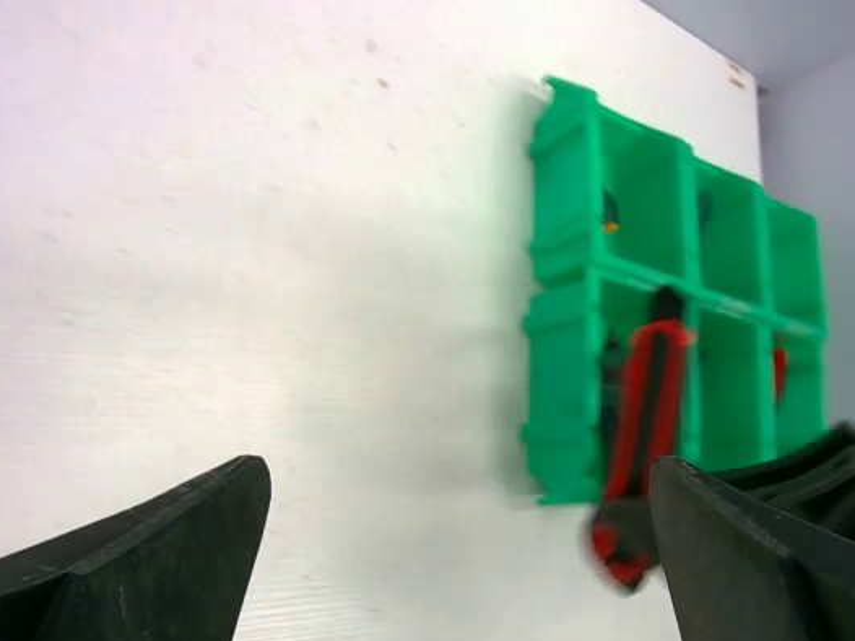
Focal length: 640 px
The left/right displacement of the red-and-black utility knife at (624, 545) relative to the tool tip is 3in to the right.
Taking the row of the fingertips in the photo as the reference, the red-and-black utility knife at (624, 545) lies below it.
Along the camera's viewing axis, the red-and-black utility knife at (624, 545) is 13in out.
